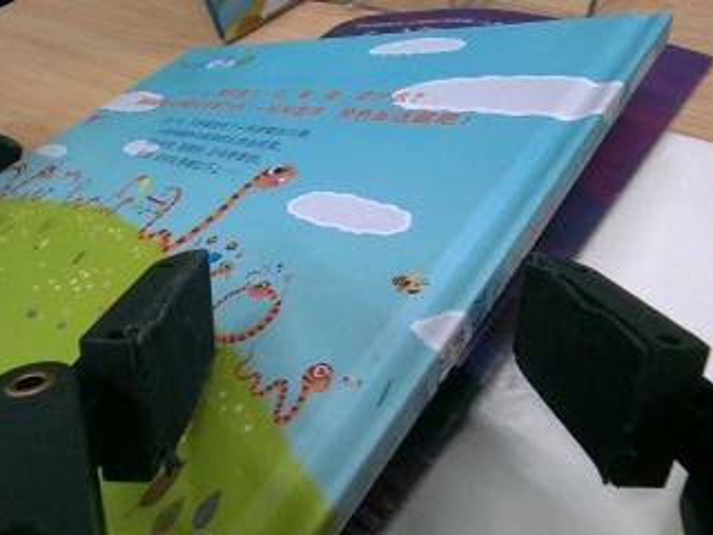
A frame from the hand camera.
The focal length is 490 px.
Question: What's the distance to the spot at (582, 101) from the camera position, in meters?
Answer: About 0.13m.

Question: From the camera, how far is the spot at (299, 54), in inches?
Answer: About 9in.

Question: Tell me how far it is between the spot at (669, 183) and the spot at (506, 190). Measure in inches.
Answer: Best guess: 4in.

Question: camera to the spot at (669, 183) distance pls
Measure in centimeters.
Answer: Depth: 16cm.

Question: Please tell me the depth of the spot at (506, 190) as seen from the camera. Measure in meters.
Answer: Around 0.10m.

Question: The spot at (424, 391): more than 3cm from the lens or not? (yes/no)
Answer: Yes.

